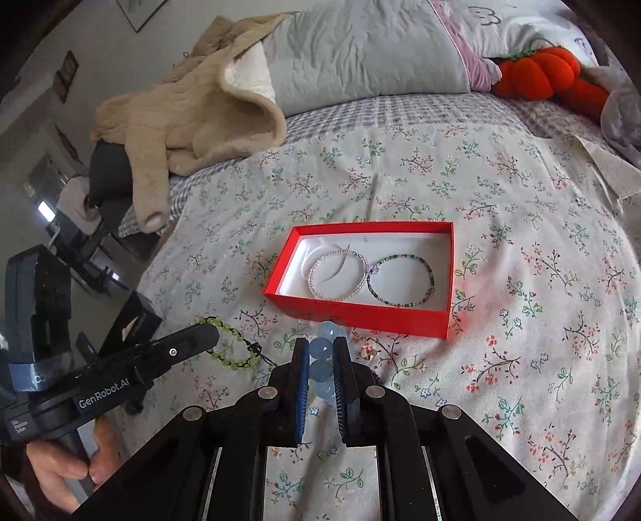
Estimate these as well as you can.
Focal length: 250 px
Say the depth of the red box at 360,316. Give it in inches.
8.4
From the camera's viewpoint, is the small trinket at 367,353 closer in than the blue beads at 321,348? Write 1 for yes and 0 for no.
0
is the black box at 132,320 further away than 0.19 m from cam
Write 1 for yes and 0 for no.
1
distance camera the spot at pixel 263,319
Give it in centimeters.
29.8
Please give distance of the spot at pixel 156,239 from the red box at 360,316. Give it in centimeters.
86.4
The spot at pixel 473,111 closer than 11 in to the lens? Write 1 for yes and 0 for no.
0
